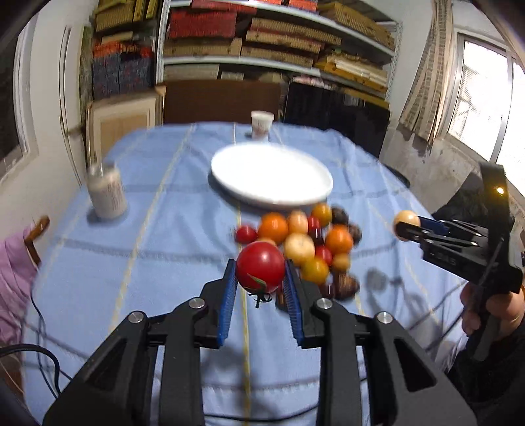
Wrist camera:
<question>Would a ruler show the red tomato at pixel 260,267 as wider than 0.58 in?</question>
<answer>Yes.</answer>
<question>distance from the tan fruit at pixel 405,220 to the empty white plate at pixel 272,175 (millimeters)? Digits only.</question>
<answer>302</answer>
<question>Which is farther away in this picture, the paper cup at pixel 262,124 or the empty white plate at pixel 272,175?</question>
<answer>paper cup</answer>
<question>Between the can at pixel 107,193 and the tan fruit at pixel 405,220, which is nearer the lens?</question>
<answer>tan fruit</answer>
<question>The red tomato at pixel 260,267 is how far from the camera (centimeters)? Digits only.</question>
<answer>10.3</answer>
